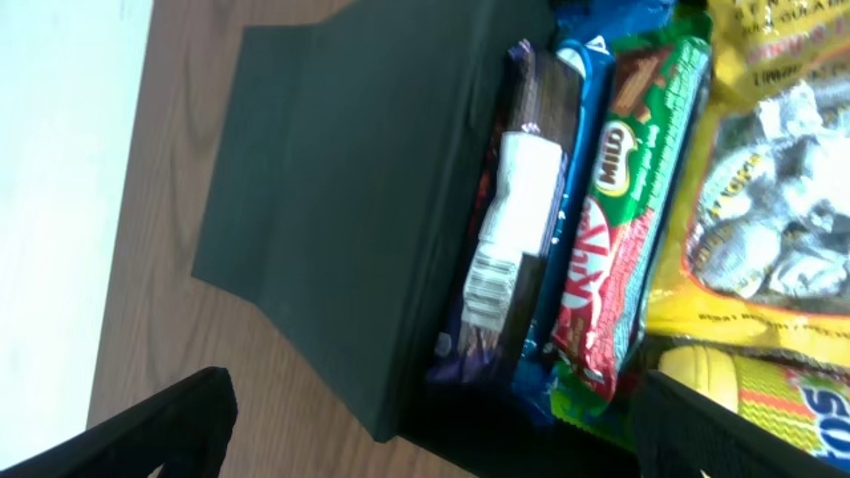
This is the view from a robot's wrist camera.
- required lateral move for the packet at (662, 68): Right
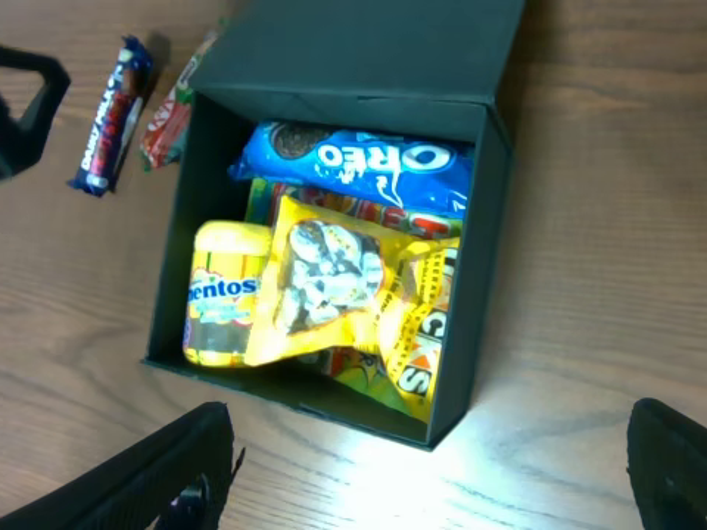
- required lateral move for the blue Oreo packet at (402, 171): Left
